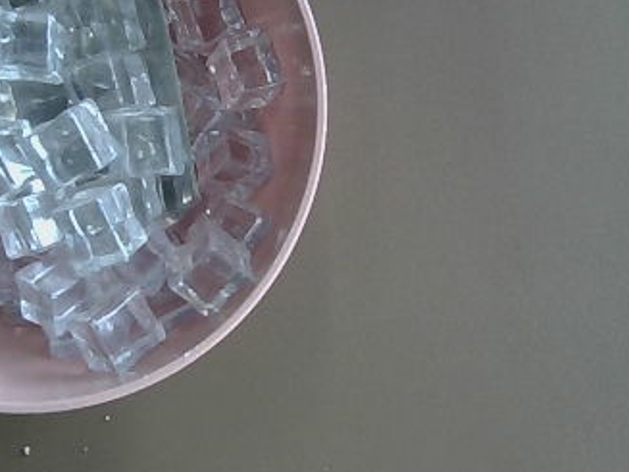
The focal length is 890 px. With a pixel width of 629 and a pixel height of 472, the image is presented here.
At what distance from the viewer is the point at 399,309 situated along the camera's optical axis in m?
0.389

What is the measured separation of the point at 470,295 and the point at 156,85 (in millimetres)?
170

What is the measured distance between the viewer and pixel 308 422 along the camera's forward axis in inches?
15.16

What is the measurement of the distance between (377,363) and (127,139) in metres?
0.155

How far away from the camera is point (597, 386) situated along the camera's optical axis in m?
0.393

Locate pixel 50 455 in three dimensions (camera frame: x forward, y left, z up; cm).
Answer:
(37.8, 11.4, -9.5)

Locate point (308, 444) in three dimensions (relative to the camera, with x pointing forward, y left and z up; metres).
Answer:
(0.385, 0.003, -0.089)

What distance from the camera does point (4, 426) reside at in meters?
0.377

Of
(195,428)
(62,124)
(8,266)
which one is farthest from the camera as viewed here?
(195,428)

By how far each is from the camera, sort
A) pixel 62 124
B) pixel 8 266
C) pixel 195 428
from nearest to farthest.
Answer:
1. pixel 62 124
2. pixel 8 266
3. pixel 195 428

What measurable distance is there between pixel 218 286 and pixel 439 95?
0.144 metres

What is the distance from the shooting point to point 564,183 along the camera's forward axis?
39.4 cm

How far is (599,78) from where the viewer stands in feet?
1.301

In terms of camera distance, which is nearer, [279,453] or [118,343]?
[118,343]

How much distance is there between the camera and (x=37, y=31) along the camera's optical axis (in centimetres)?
28.8

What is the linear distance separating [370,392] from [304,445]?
0.036m

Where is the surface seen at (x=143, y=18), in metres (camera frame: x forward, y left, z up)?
(0.296, 0.058, 0.074)

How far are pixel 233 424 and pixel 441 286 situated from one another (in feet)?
0.353

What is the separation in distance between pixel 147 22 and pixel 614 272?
227 millimetres

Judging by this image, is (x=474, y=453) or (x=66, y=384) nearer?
(x=66, y=384)

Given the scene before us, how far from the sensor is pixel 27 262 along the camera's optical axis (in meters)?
0.306

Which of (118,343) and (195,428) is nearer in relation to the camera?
(118,343)

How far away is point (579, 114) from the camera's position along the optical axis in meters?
0.396
